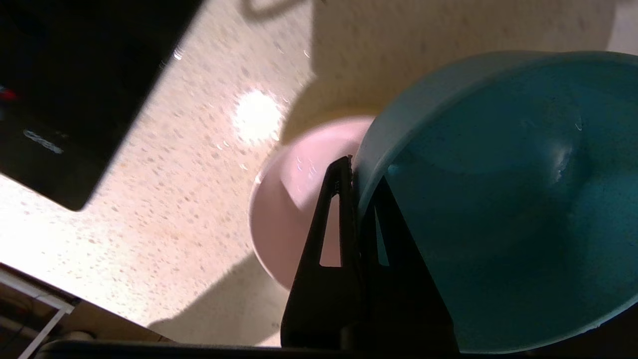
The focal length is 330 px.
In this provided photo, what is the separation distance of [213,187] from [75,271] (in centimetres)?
15.6

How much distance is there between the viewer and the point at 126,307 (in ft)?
0.96

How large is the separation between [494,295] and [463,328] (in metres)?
0.02

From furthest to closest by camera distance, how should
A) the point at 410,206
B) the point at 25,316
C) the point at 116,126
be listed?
the point at 25,316 → the point at 116,126 → the point at 410,206

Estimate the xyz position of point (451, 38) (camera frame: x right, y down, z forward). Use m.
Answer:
(0.073, -0.081, 0.179)

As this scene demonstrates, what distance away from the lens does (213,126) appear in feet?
0.68

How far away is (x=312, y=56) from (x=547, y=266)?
158mm

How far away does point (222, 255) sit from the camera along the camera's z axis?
0.26 metres

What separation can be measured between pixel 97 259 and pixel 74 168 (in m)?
0.09

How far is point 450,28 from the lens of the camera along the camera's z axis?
176 mm

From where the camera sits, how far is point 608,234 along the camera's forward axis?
13.1cm

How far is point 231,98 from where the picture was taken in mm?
196

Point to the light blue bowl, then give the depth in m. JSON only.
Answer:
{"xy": [499, 199], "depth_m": 0.162}

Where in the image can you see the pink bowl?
(289, 209)

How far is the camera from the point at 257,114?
0.20 meters

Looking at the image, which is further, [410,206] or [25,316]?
[25,316]

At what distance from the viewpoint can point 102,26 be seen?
0.17 metres

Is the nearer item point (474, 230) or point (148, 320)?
point (474, 230)

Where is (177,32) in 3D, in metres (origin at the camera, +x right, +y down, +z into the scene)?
(-0.078, -0.083, 0.176)
